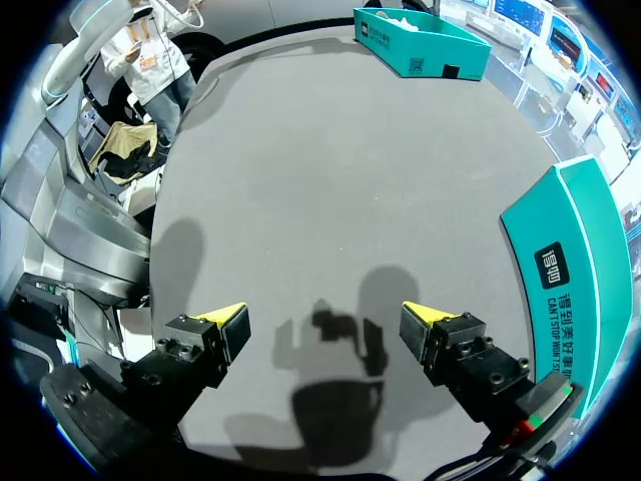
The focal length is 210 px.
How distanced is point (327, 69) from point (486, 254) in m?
0.557

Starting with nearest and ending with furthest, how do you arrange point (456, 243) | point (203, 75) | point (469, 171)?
point (456, 243) → point (469, 171) → point (203, 75)

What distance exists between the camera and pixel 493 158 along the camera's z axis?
29.3 centimetres

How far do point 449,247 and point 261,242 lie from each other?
0.258 meters

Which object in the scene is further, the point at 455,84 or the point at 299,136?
the point at 455,84

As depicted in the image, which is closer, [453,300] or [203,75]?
[453,300]

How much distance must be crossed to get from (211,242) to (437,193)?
35.0cm

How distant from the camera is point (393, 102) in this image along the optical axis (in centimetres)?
36.8

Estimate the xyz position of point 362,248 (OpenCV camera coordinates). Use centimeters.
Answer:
(4.8, 2.2, 26.7)

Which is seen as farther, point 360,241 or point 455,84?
point 455,84

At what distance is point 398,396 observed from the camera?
0.190 m

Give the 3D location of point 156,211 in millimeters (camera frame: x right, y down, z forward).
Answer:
(-352, -39, 343)

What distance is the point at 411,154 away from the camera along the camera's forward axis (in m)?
0.313

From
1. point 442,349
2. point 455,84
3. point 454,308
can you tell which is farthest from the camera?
point 455,84

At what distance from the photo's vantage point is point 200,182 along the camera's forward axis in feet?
1.143

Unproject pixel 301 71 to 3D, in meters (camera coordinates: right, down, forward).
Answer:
(-0.062, -0.433, 0.460)

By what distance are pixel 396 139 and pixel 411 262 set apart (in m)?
0.210

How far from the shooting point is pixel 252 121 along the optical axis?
393mm

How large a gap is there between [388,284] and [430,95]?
42.7 cm

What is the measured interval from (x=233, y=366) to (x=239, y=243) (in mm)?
178

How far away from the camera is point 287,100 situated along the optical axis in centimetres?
40.7

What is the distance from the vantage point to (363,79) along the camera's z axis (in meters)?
0.412

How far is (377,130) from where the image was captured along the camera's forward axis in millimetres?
340
